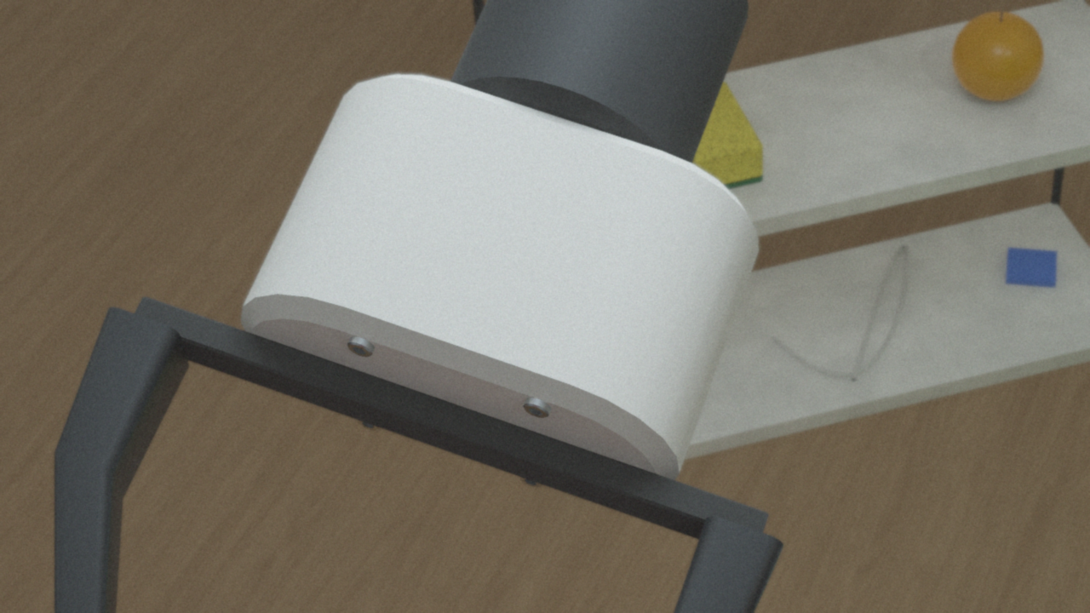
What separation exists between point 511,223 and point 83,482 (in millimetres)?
90

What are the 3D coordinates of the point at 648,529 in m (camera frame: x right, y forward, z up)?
(0.091, 1.790, -0.196)

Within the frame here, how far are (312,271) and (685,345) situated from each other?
0.228 ft

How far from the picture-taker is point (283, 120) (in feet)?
7.483

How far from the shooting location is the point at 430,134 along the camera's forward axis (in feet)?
1.256

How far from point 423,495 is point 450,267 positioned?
1.483 metres

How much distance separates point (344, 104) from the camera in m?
0.399

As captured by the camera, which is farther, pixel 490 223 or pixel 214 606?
pixel 214 606

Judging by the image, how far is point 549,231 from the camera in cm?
37.4

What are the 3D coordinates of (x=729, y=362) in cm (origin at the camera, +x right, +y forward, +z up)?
(17.3, 191.5, -5.2)

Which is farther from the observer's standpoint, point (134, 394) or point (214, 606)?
point (214, 606)

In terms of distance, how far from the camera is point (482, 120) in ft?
1.261

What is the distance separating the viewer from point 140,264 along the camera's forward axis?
211.1cm

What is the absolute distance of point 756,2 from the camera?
2.388m

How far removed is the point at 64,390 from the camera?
1.977 m

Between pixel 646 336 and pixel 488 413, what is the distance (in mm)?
33

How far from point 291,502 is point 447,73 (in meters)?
0.664

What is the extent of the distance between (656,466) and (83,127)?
6.609ft

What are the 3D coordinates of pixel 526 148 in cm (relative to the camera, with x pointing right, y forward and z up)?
(-0.3, 38.2, 3.0)

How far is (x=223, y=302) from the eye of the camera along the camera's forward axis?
2057mm
